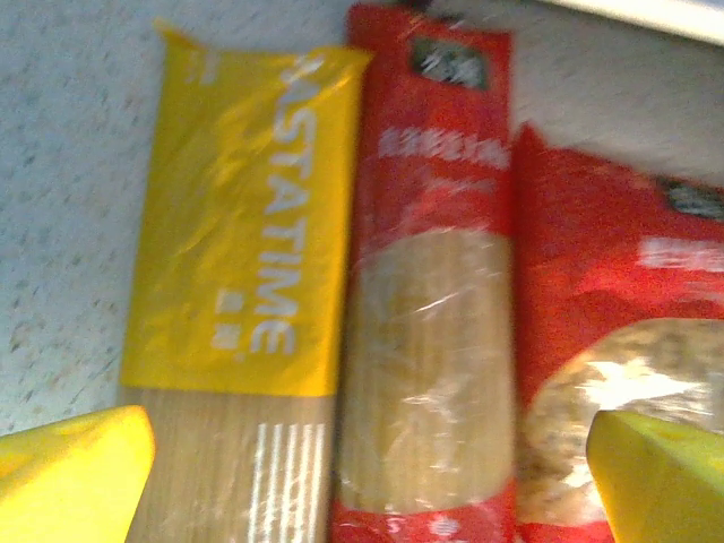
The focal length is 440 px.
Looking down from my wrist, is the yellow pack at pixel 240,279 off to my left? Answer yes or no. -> yes
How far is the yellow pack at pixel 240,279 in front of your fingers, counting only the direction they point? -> Approx. 8.0 cm.
